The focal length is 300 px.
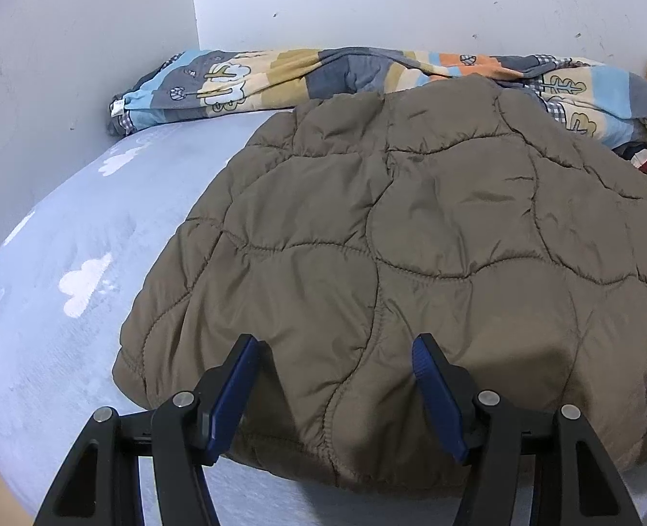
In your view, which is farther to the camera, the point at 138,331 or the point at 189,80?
the point at 189,80

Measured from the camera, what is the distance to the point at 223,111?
629 millimetres

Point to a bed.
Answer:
[49, 286]

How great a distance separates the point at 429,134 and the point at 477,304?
12.7cm

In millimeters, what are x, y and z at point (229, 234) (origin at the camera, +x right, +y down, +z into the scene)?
(-55, -16, 167)

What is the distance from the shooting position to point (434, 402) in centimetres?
8.0

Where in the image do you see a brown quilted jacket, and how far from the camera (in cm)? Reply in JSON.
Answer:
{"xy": [416, 248], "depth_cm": 13.9}

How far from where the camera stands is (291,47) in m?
0.900

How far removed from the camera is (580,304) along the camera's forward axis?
10.1cm

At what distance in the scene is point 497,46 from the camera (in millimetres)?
703

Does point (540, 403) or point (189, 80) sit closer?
point (540, 403)

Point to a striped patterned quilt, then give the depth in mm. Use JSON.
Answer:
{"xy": [388, 79], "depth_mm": 533}

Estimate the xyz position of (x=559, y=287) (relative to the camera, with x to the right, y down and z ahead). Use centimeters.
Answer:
(11.1, 1.2, 10.8)

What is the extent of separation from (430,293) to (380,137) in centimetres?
13.4

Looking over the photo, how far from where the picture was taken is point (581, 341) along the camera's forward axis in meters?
0.093

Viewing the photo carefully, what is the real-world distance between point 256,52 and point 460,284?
96.0cm

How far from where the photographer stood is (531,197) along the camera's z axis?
0.134 meters

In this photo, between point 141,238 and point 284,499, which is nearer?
point 284,499

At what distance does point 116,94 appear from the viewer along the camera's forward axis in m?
0.629
